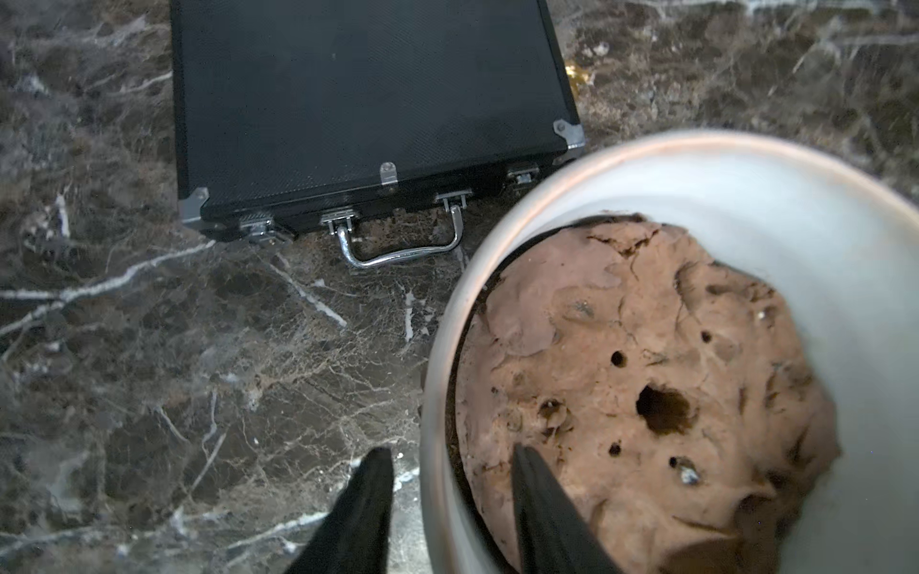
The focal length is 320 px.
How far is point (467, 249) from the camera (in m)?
0.28
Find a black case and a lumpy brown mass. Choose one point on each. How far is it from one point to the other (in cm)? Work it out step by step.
Black case: pixel (352, 108), depth: about 24.1 cm
Lumpy brown mass: pixel (633, 363), depth: about 15.3 cm
Offset across the image: about 22.5 cm
Depth offset = 24.1 - 15.3 = 8.8 cm
Straight-line distance = sqrt(offset across the image^2 + depth offset^2) = sqrt(22.5^2 + 8.8^2) = 24.2 cm
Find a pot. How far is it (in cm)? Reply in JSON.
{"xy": [790, 216], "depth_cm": 13.3}
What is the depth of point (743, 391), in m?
0.15
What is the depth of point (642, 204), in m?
0.16
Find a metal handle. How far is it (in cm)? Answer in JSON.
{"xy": [342, 226], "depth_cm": 26.2}
